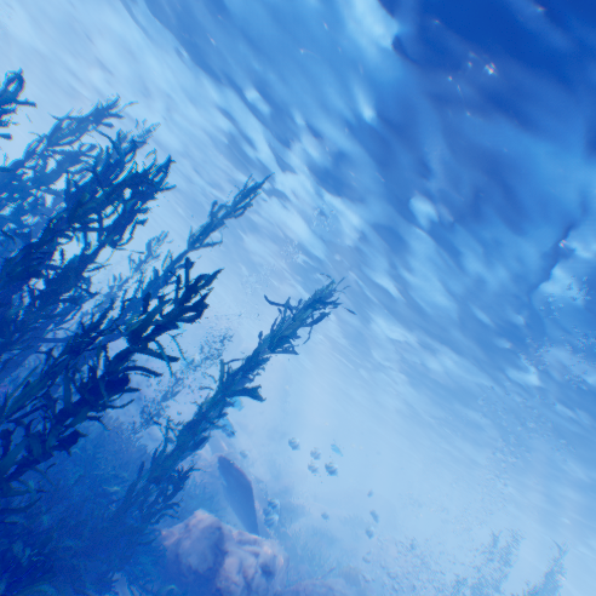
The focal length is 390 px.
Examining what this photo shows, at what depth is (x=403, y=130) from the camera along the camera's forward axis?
1107cm

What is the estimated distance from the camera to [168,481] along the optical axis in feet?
26.2

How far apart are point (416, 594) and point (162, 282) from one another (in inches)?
1140

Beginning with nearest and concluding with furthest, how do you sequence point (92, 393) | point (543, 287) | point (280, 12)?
point (92, 393) → point (280, 12) → point (543, 287)

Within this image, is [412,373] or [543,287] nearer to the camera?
[543,287]

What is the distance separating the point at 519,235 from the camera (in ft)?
36.6

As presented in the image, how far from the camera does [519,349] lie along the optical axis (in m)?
15.4

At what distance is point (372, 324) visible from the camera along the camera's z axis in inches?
940

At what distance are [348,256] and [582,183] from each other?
10.9m

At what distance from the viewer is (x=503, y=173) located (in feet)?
32.9

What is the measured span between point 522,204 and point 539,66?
3.43 meters

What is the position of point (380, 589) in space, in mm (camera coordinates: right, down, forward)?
(5207, 18348, 23149)

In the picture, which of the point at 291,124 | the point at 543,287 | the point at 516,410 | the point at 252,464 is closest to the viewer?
the point at 543,287

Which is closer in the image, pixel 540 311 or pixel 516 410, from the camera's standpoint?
pixel 540 311

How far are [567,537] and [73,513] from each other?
40332mm

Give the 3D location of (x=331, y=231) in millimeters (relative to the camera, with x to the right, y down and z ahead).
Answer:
(1531, -2993, 18326)

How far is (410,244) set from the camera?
14925mm

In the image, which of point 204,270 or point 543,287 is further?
point 204,270

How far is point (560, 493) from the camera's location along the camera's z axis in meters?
25.0

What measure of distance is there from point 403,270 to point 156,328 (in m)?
12.8

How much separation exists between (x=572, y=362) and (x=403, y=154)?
955 cm

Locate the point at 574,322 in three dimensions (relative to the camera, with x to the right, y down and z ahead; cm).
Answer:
(866, 83, 1228)

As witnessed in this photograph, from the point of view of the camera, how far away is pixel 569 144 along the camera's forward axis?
8.47m
